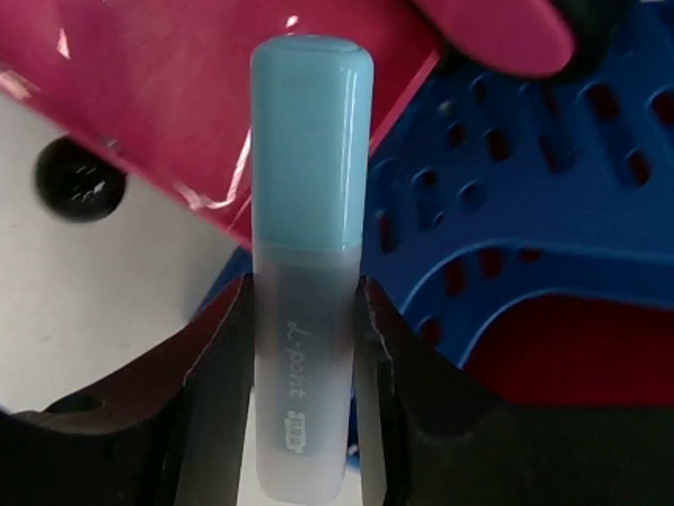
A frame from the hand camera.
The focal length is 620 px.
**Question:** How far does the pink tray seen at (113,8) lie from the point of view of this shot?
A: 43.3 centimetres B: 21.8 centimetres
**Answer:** B

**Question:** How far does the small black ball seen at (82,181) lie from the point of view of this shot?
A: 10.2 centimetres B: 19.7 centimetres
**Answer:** B

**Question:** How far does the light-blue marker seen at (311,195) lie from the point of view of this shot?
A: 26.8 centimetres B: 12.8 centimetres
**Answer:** B

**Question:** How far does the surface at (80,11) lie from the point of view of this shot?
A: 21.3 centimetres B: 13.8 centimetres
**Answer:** A

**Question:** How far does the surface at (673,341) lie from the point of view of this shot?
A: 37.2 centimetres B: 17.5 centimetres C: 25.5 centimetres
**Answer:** C

